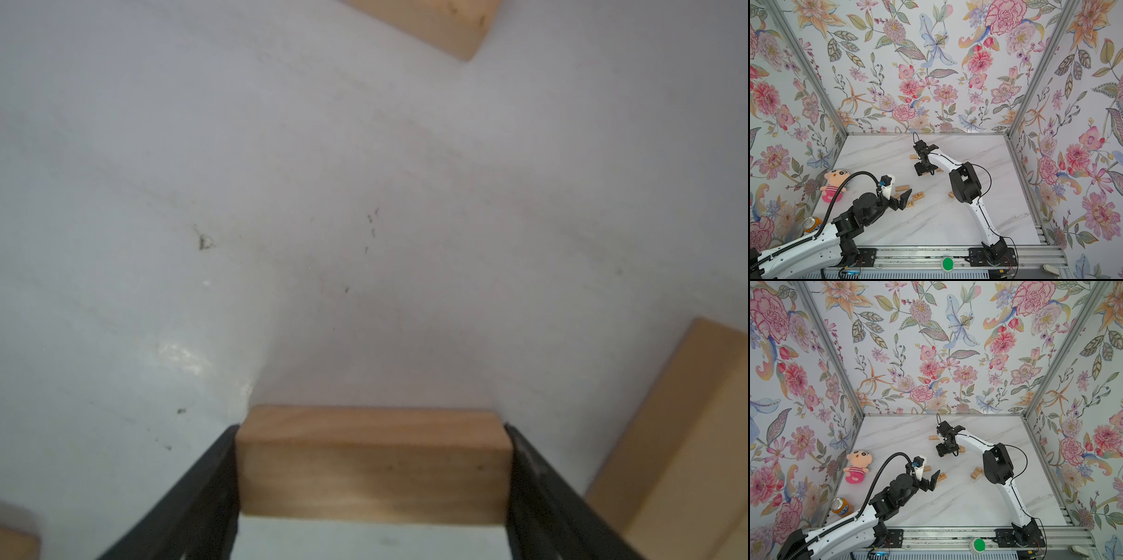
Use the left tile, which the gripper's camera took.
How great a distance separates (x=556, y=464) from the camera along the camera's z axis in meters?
0.103

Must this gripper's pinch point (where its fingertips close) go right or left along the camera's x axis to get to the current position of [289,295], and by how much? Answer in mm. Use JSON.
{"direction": "left", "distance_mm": 23}

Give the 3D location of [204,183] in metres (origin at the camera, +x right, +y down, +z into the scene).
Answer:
(-0.047, -0.025, 0.086)

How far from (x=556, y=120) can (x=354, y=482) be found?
4.09 inches

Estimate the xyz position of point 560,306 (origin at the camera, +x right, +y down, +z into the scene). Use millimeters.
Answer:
(53, 7, 92)

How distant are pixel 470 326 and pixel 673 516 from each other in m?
0.071

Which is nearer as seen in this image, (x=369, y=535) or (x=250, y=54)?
(x=250, y=54)

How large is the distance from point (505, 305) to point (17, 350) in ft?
0.495

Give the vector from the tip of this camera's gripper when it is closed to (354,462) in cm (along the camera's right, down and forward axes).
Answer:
(-0.3, -0.1, -1.1)

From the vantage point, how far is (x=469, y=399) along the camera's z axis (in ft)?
0.325

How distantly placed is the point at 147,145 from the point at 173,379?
0.066 meters

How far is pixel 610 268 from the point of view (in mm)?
89

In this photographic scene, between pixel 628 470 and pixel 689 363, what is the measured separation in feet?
0.110

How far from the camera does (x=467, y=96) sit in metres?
0.080

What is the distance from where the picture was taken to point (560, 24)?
0.076 metres

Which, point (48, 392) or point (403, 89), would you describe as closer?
point (403, 89)

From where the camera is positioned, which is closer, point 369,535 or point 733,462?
point 733,462

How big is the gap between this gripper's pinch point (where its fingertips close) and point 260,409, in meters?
0.034

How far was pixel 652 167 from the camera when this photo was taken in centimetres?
8.3

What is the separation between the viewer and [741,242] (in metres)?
0.086

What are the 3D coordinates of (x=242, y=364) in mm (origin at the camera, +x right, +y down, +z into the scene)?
(-41, 24, 98)

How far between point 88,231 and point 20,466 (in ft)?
0.274

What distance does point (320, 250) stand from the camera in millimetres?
90

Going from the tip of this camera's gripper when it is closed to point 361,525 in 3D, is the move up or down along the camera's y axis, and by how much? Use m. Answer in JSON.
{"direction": "down", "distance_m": 0.032}

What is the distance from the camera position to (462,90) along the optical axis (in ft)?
0.261
